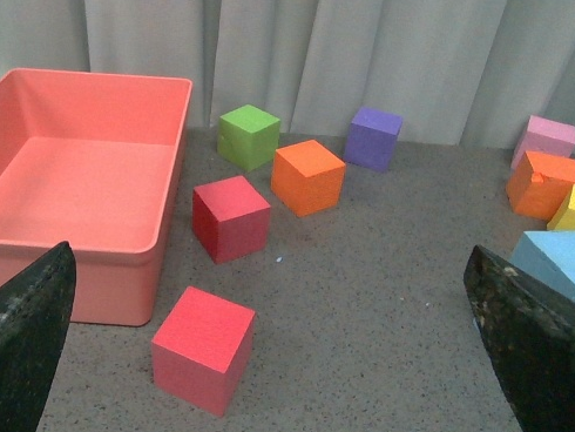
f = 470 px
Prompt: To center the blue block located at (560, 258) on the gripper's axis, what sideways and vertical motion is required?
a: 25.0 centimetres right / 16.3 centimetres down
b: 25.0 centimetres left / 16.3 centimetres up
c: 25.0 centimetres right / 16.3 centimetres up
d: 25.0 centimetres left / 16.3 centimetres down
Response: a

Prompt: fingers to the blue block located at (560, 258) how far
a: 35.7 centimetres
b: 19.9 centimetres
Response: a

